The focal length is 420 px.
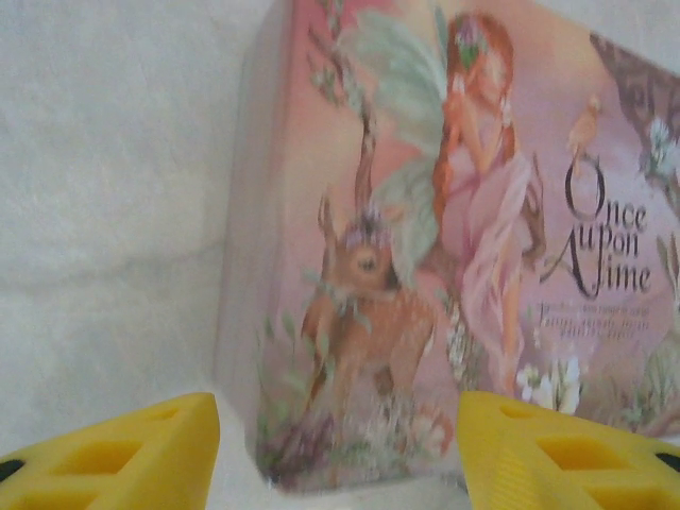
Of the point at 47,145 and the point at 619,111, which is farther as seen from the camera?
the point at 619,111

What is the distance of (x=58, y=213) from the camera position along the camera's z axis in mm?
166

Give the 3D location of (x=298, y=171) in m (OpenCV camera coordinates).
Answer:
(-0.010, -0.024, 0.120)

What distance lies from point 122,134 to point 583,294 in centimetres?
20.6

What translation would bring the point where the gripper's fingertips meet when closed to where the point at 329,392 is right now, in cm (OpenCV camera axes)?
(-0.2, 0.4, 2.7)

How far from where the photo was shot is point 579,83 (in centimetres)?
17.4

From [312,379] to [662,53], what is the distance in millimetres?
428

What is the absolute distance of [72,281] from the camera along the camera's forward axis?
168mm

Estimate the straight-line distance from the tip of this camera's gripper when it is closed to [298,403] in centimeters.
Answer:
2.6

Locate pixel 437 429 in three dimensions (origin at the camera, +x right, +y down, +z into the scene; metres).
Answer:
(0.034, 0.058, 0.138)

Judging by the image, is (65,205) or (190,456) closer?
(190,456)

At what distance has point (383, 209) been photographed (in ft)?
0.43

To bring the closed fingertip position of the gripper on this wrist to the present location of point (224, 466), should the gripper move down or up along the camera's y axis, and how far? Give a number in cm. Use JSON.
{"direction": "down", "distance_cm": 6.2}

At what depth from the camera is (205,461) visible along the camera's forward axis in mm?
85

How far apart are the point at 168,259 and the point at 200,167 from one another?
0.04 metres

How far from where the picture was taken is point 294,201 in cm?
11.9

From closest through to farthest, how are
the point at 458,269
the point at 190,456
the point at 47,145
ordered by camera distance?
the point at 190,456
the point at 458,269
the point at 47,145

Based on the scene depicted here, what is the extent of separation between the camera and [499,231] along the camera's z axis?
15.2 cm

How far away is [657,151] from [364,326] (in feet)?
0.58

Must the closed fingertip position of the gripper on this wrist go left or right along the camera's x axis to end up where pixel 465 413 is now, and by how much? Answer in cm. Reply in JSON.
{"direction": "right", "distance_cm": 2.7}

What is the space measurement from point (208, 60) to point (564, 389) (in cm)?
21.2

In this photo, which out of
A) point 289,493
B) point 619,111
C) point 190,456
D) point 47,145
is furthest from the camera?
point 619,111

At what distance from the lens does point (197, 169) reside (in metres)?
0.19

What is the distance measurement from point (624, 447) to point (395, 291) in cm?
7.4

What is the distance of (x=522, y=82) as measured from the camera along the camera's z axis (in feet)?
0.52

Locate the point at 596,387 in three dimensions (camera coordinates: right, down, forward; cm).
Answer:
(11.2, 5.6, 17.6)
